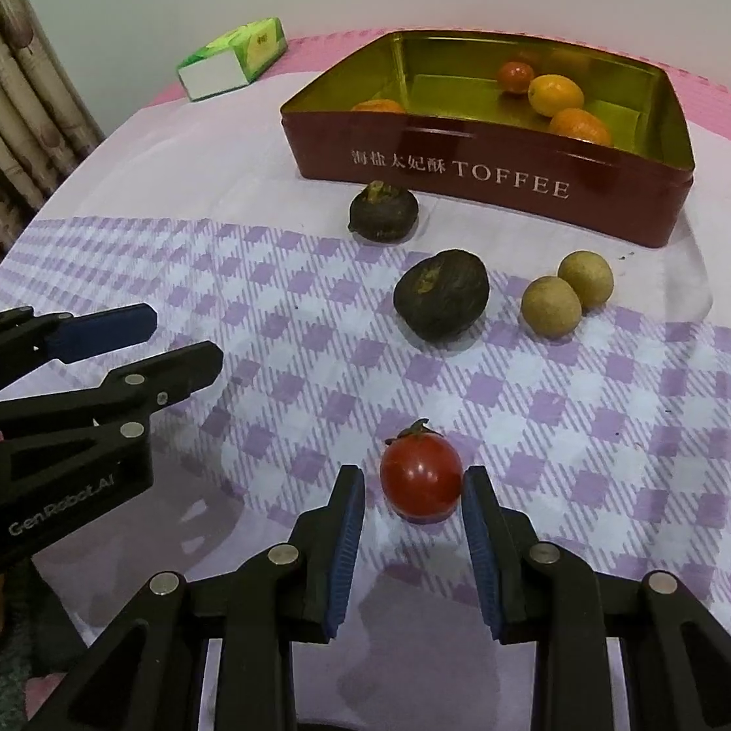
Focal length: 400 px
From the camera's view, can you rule out the small tan fruit at (550, 306) being to the left of the tomato at (419, 471)?
=> Yes
If y counts upward from the bottom of the image, does max(y of the tomato at (419, 471), y of the small tan fruit at (550, 306)) equal the y of the tomato at (419, 471)?
=> No
If a pan meant to centre the small tan fruit at (550, 306) went the right way but far too far, which edge of the view would the small tan fruit at (550, 306) drift toward, left or right?
=> Left
